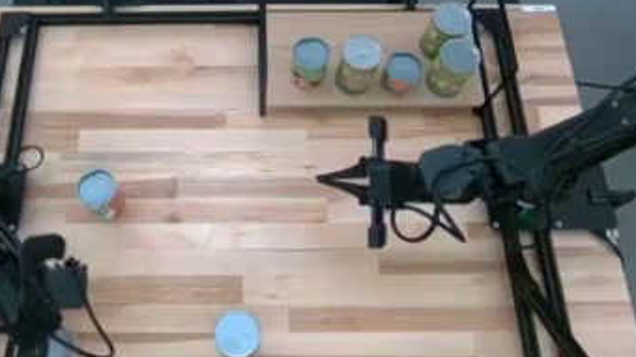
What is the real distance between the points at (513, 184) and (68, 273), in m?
0.599
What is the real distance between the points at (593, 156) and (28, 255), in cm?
81.2
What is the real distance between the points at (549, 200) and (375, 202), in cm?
29.3
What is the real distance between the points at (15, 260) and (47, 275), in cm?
9.9
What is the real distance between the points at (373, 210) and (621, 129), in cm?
32.0
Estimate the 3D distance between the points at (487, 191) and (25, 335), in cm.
58.4
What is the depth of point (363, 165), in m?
0.830
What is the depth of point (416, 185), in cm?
79.6
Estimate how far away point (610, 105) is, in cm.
71.7
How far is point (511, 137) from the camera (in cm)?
77.2
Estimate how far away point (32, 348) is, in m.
0.769
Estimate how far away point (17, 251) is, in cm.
70.5
